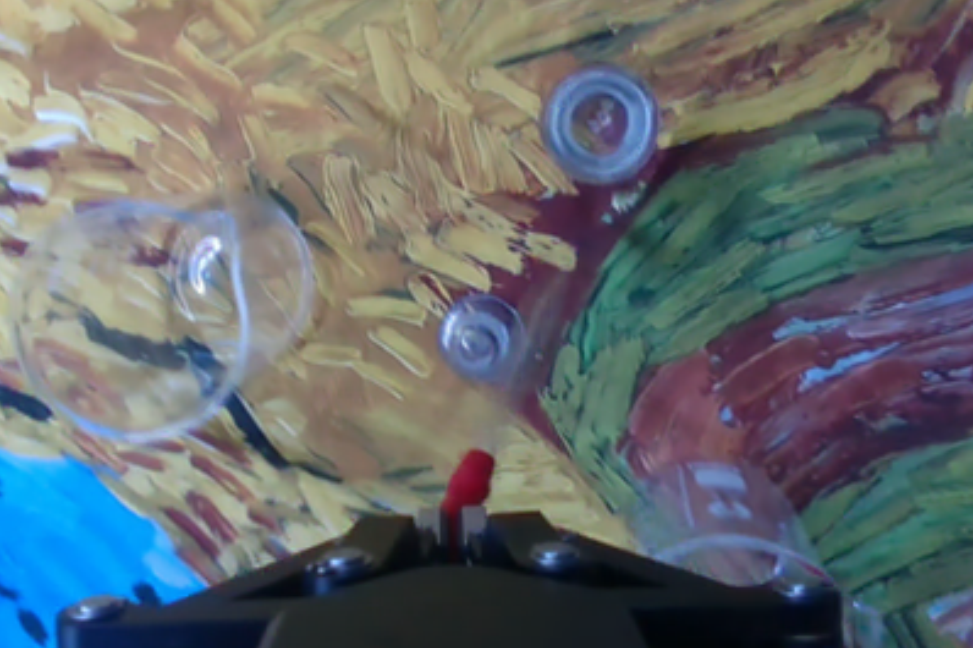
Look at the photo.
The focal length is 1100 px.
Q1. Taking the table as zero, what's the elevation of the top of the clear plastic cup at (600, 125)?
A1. 3.1 in

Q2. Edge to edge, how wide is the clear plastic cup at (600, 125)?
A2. 1.7 in

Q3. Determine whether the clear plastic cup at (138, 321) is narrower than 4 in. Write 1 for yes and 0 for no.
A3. 0

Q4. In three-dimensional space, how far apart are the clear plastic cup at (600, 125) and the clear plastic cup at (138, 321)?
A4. 9.3 in

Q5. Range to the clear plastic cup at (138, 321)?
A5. 19.6 in

